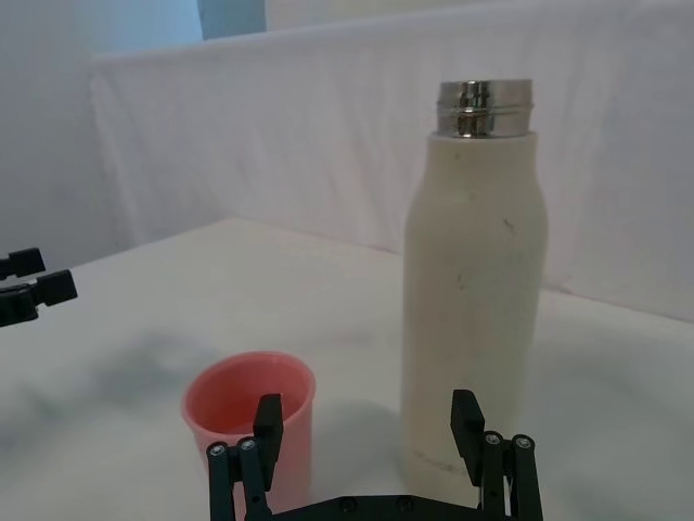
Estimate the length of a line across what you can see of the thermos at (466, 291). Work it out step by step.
Physical size ≈ 5.9 cm
Edges: (404, 288), (539, 295)
Size in the image = sqrt((539 - 404)^2 + (295 - 288)^2) = 135 px
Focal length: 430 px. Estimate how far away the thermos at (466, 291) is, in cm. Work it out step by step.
Distance from the camera = focal length * physical size / size in the image = 430 * 5.9 / 135 = 18.8 cm
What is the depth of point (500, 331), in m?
0.18
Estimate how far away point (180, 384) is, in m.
0.36
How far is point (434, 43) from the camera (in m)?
0.47
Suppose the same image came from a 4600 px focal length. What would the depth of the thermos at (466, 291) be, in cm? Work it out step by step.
Distance from the camera = focal length * physical size / size in the image = 4600 * 5.9 / 135 = 201.0 cm
